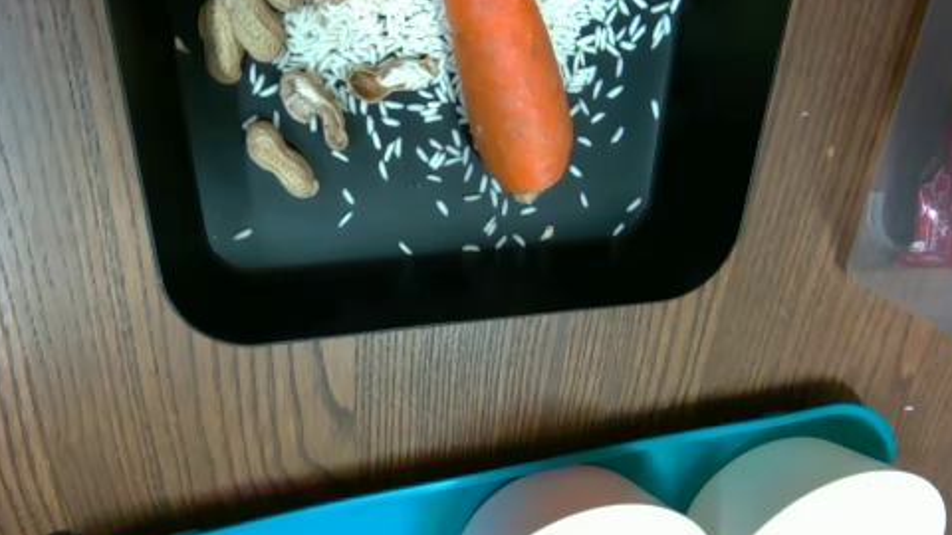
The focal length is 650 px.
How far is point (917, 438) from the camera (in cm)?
34.3
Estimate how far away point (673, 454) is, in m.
0.304
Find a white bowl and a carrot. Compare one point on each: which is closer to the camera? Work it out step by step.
White bowl: at (841, 516), depth: about 28.1 cm
Carrot: at (510, 74), depth: about 18.7 cm
Compare the depths: 18.7 < 28.1
Closer to the camera: carrot
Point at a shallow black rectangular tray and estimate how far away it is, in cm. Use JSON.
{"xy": [312, 286], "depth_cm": 22.7}
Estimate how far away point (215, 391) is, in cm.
24.8
